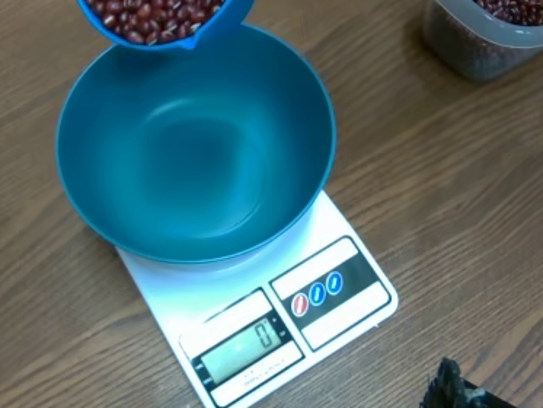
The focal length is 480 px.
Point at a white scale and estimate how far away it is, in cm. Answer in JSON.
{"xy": [261, 311], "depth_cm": 32.3}
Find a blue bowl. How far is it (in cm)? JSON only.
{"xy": [197, 133], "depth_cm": 35.1}
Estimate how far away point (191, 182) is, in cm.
34.2
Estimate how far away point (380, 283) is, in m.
0.327
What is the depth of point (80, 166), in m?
0.300
